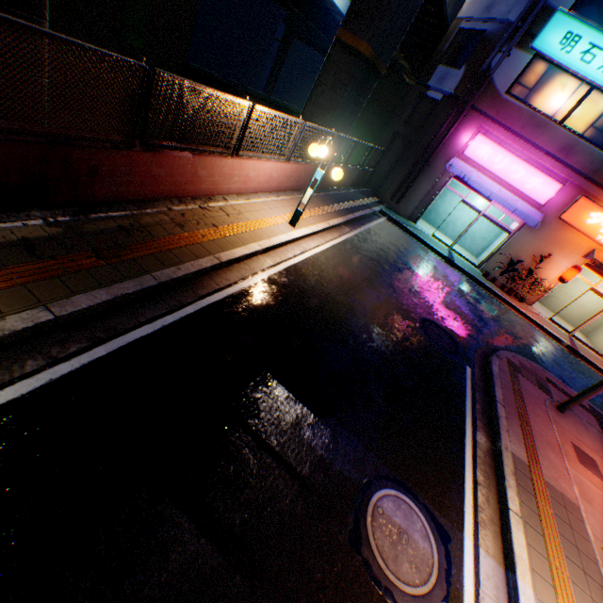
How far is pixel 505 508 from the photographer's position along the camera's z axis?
469 cm

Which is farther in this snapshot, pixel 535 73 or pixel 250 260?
pixel 535 73

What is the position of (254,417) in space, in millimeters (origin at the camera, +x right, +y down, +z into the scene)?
(-609, 1519, 3936)

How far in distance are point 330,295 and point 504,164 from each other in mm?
13334

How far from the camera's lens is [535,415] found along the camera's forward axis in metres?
7.37

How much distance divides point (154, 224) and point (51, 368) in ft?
10.3

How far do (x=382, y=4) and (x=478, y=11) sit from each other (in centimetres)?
700

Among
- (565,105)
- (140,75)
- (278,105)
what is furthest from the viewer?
(278,105)

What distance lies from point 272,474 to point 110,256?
3767mm

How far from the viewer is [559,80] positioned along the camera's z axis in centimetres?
1316

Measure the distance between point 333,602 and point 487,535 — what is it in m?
2.81

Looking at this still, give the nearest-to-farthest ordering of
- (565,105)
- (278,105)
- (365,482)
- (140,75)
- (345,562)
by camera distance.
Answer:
(345,562)
(365,482)
(140,75)
(565,105)
(278,105)

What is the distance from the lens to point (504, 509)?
4688mm

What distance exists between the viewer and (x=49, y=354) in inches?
129

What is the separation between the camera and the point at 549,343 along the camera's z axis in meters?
13.7

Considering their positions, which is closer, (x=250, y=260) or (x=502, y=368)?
(x=250, y=260)

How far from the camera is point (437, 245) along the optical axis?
1636 cm

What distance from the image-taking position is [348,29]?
460 inches

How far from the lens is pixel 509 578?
390 centimetres

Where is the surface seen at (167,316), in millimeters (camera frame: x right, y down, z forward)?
(-1980, 215, 4445)

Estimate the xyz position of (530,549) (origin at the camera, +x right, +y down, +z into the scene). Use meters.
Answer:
(3.25, 3.52, 4.27)

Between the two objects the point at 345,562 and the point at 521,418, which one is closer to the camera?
the point at 345,562

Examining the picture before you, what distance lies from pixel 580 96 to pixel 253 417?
18739 millimetres
